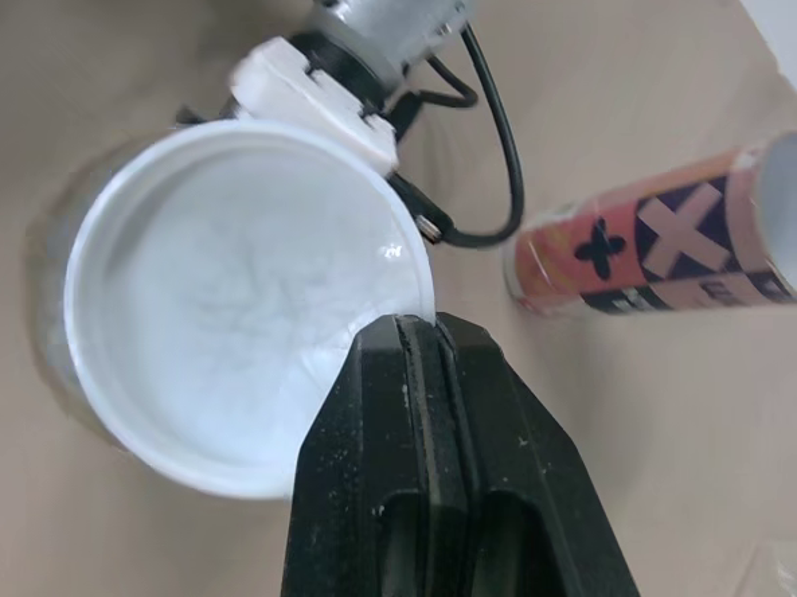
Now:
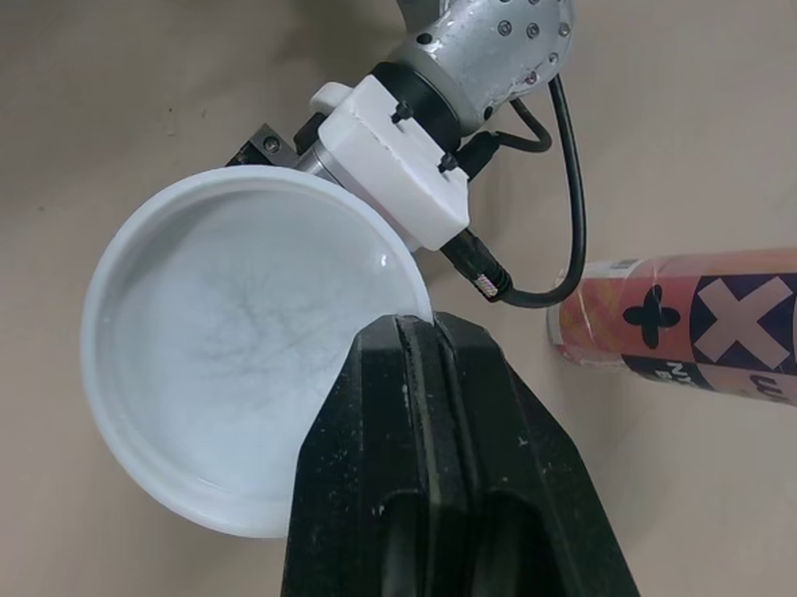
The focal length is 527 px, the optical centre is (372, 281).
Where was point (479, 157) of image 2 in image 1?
[405, 116]
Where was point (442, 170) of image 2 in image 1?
[363, 116]
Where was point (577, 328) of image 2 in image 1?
[535, 279]
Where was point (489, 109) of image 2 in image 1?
[406, 65]
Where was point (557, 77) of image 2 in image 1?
[468, 28]
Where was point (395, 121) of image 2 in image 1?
[309, 73]
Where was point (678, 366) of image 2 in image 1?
[632, 292]
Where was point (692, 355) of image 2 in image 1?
[643, 276]
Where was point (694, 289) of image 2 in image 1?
[633, 212]
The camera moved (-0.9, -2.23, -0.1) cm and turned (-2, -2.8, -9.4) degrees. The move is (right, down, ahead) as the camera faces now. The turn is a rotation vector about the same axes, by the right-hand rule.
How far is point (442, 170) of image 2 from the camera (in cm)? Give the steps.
Same point in image 1: (363, 116)
Lens distortion: small
Without the rotation = (363, 116) rotated by (2, 2.8, 9.4) degrees = (418, 98)
Shift in y = 98 - 170 = -72 px
Pixels from centre = 98 - 281 = -183 px
Depth = (focal length * move down - pixels from centre * move ahead) / shift = (527 * (-2.23) - (-183) * (-0.1)) / (-72) = (-1175.21 - 18.3) / (-72) = -1193.51 / (-72) = 16.6 cm
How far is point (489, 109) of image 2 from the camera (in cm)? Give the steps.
Same point in image 1: (406, 65)
Lens distortion: small
Without the rotation = (406, 65) rotated by (2, 2.8, 9.4) degrees = (470, 53)
Shift in y = 53 - 109 = -56 px
Pixels from centre = 53 - 281 = -228 px
Depth = (focal length * move down - pixels from centre * move ahead) / shift = (527 * (-2.23) - (-228) * (-0.1)) / (-56) = (-1175.21 - 22.8) / (-56) = -1198.01 / (-56) = 21.4 cm
